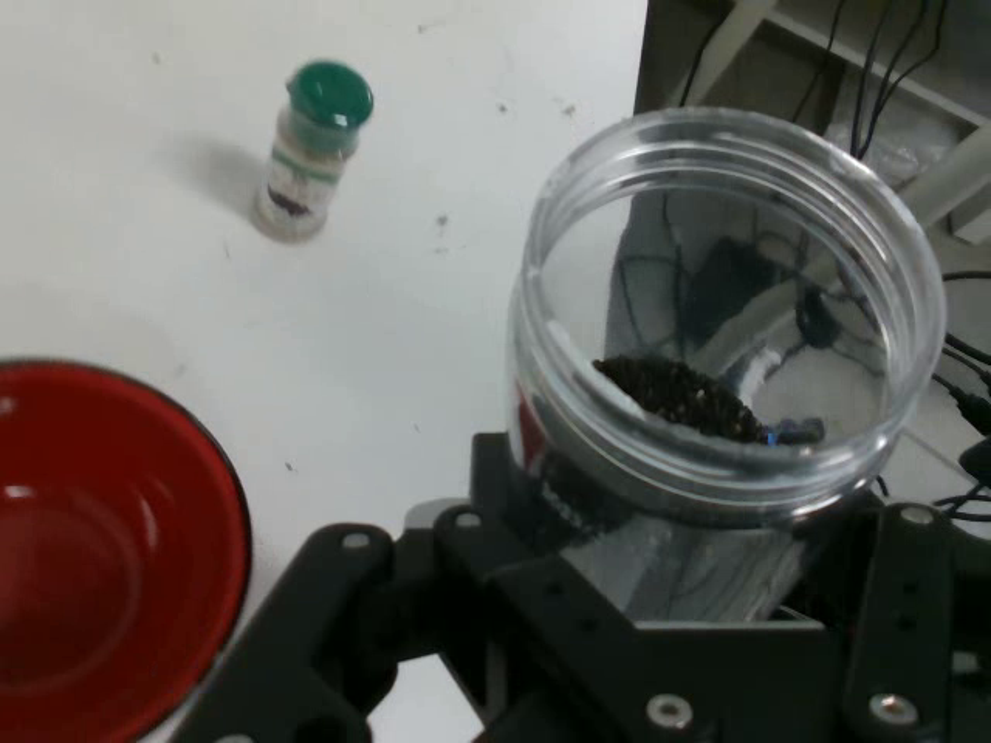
The jar at pixel (325, 115) is roughly 0.03 m across.
Going straight from the red bowl at pixel (126, 533) to the jar at pixel (325, 115) covers 0.20 m.
The red bowl is at a depth of 0.39 m.
